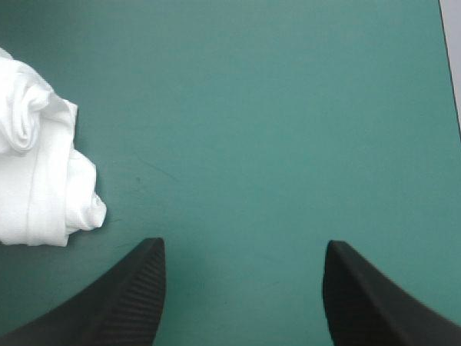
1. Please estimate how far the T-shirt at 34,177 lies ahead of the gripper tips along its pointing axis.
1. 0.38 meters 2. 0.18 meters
2.
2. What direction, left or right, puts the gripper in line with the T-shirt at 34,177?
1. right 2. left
2.
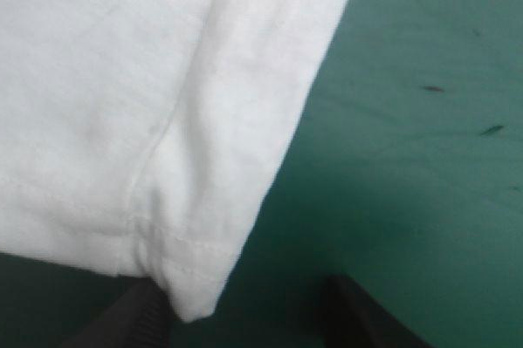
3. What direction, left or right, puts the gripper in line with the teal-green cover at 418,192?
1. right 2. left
1.
